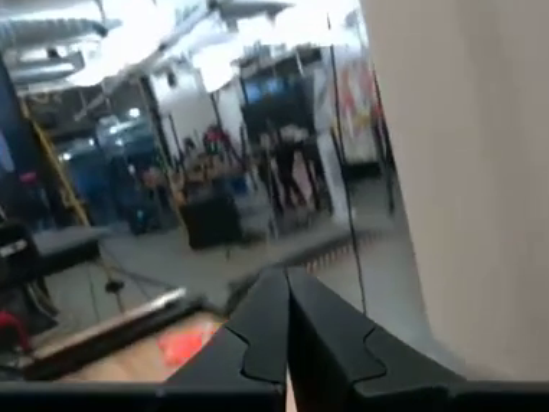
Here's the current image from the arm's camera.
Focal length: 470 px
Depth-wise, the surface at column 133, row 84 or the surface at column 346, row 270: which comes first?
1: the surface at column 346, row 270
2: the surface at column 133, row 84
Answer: 1
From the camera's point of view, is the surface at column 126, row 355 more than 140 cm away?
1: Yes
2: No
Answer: 2
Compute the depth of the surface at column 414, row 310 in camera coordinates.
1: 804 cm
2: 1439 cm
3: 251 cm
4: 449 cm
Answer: 3
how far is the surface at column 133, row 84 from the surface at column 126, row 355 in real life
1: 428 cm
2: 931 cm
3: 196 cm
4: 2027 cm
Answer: 1
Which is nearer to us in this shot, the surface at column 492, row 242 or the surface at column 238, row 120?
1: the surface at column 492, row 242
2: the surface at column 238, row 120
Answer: 1
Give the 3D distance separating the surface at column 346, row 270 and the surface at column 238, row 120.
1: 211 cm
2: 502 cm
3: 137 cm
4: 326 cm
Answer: 1
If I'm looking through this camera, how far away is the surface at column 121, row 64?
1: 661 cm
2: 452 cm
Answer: 2
